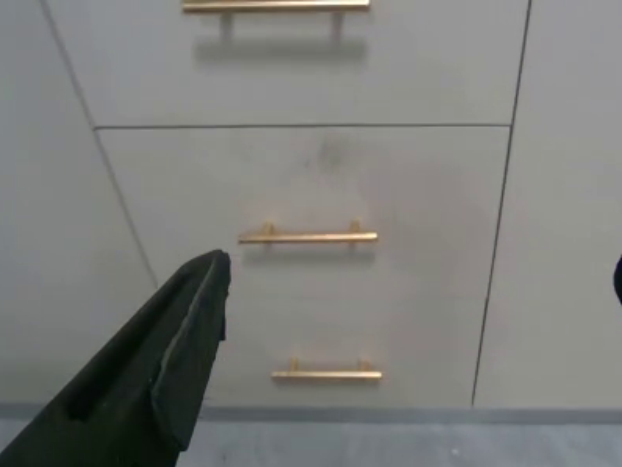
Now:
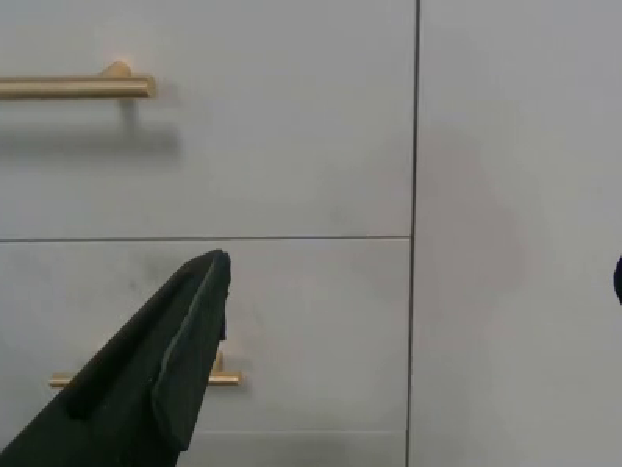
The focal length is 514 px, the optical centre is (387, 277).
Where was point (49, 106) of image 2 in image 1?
[288, 22]
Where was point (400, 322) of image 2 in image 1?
[491, 200]
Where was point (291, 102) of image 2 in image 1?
[442, 20]
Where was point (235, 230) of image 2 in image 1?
[387, 118]
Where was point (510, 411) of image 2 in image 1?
[565, 288]
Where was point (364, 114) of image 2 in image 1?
[489, 29]
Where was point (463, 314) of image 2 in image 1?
[537, 195]
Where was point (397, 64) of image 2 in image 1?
out of view
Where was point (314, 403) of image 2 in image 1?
[419, 273]
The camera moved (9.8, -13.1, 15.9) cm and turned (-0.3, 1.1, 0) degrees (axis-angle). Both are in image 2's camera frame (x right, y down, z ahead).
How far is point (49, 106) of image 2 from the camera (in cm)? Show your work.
In image 1: (288, 22)
Lens distortion: small
Without the rotation = (288, 22) rotated by (0.3, -1.1, 0) degrees = (277, 18)
Parallax in x = 277 - 49 = 228 px
Pixels from centre = 277 - 387 = -110 px
Depth = (focal length * move right - pixels from centre * move ahead) / parallax = (514 * 9.8 - (-110) * 15.9) / 228 = (5037.2 - (-1749)) / 228 = 6786.2 / 228 = 29.8 cm
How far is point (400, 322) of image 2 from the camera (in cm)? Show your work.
In image 1: (491, 200)
Lens distortion: small
Without the rotation = (491, 200) rotated by (0.3, -1.1, 0) degrees = (481, 198)
Parallax in y = 198 - 322 = -124 px
Pixels from centre = 198 - 277 = -79 px
Depth = (focal length * move down - pixels from centre * move ahead) / parallax = (514 * (-13.1) - (-79) * 15.9) / (-124) = (-6733.4 - (-1256.1)) / (-124) = -5477.3 / (-124) = 44.2 cm
